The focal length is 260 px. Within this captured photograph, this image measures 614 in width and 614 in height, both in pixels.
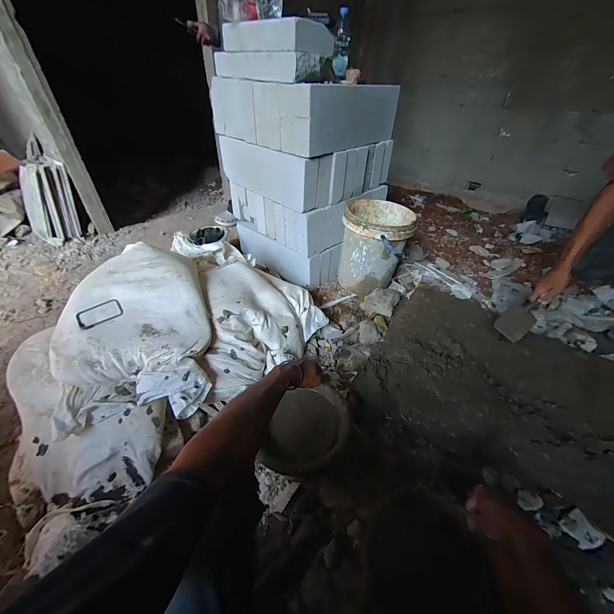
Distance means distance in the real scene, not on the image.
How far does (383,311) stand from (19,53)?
1881 millimetres

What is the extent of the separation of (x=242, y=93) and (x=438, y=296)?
1147 mm

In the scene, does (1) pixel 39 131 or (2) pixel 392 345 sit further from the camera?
(1) pixel 39 131

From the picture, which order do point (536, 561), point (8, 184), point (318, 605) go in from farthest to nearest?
point (8, 184) > point (318, 605) > point (536, 561)

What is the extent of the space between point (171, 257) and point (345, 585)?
0.95 meters

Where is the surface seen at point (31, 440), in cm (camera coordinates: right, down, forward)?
(-66.6, 32.4, 62.7)

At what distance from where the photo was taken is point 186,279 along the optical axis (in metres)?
0.80

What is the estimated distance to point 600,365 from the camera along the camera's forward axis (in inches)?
32.92

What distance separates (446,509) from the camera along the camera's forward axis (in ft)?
1.70

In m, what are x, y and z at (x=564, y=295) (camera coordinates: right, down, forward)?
(1.307, -0.058, 1.314)

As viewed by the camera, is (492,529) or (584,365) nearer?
(492,529)

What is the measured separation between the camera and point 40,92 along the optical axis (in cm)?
118.1

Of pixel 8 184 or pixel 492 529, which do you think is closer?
pixel 492 529

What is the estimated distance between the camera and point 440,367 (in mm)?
845

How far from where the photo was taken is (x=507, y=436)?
709mm

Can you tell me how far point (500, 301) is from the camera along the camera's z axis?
1.27m

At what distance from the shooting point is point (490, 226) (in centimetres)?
220.2

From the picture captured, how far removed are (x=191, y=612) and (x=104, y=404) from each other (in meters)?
0.49

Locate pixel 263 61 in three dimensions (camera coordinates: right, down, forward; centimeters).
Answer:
(-14.6, -82.3, 86.7)

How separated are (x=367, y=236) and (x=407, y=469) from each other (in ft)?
2.64

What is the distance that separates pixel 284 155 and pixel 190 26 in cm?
106.9

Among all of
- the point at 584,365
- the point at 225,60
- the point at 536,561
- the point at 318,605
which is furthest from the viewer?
the point at 225,60

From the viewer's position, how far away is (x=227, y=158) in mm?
1249
